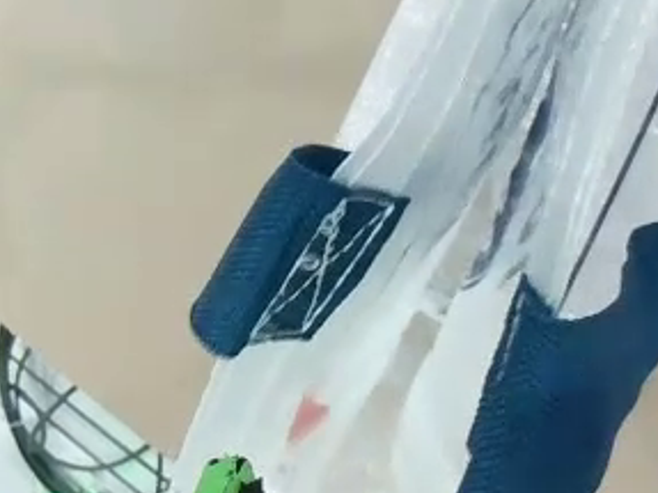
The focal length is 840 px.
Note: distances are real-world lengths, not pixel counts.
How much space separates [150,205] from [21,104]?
133 mm

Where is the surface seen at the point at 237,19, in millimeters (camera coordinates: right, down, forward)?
(-51, -127, 453)

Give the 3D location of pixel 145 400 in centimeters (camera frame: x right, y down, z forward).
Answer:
(-10.7, 8.9, 47.4)

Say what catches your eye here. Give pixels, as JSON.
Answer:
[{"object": "bag", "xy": [542, 60]}]

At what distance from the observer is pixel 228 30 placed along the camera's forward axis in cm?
45.6

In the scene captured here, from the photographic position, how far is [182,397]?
46.3 centimetres

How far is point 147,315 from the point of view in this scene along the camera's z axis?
47.4cm

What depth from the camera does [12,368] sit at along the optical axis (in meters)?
0.697

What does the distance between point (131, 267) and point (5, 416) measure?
31.5 centimetres

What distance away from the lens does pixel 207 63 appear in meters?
0.462

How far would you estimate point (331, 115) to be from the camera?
0.425 meters

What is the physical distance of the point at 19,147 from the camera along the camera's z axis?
1.724ft

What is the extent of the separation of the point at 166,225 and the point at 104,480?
0.316 metres

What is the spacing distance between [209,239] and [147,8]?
14.7 centimetres

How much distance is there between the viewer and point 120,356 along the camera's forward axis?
0.483 metres
